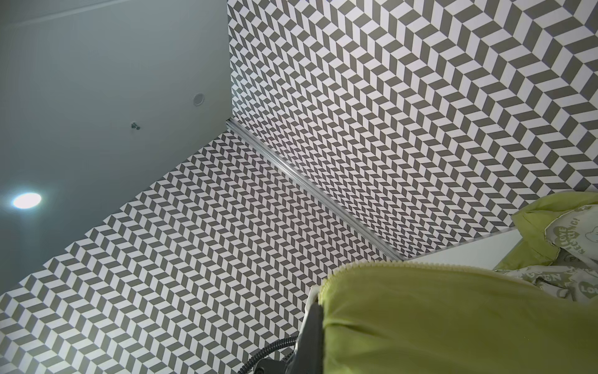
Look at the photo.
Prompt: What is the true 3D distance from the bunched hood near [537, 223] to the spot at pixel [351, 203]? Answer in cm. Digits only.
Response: 54.2

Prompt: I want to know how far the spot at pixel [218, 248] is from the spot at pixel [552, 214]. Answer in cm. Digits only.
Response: 91.6

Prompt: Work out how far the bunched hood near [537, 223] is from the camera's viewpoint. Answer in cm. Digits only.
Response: 44.5

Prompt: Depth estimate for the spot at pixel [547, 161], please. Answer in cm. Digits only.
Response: 41.9

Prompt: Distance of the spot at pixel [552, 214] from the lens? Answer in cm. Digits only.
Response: 41.9

